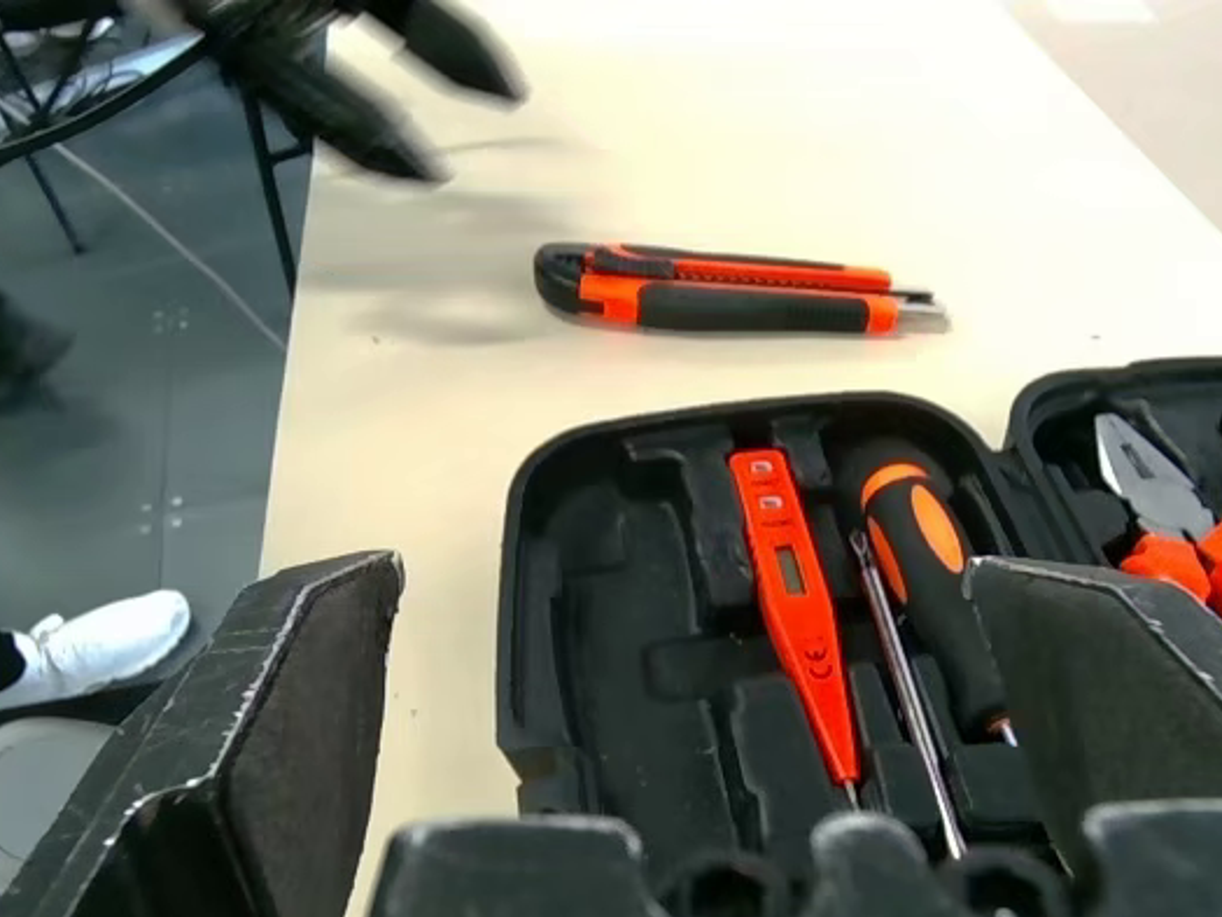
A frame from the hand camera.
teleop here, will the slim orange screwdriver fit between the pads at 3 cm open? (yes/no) Yes.
